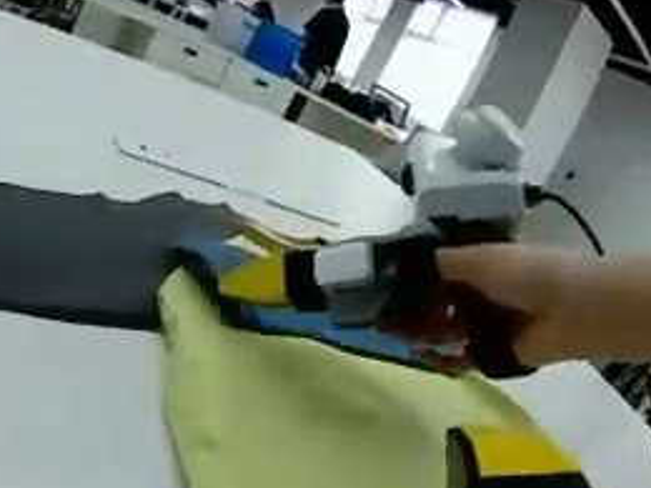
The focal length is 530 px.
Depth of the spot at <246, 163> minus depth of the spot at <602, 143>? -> about -4.06 metres
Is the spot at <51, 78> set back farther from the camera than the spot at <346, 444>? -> yes
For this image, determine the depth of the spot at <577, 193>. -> about 4.87 metres
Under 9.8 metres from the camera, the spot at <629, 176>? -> yes
